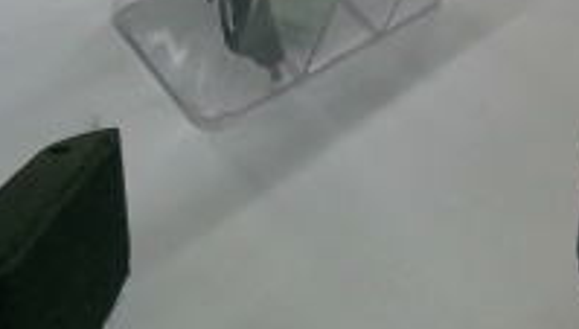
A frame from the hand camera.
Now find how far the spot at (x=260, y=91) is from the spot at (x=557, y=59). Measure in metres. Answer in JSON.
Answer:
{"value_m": 0.137}
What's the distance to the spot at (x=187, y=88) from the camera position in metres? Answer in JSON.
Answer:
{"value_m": 0.204}
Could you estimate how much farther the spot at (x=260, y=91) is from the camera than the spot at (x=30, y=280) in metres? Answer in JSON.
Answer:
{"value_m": 0.141}
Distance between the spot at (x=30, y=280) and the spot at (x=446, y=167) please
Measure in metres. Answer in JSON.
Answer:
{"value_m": 0.175}
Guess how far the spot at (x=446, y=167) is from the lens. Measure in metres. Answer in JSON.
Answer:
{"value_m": 0.222}
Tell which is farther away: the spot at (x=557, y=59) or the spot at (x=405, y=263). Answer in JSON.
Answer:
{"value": "spot at (x=557, y=59)"}
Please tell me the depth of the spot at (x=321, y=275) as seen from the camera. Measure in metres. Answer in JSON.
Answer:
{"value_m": 0.192}
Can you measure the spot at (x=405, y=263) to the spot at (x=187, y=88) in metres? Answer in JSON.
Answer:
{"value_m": 0.089}
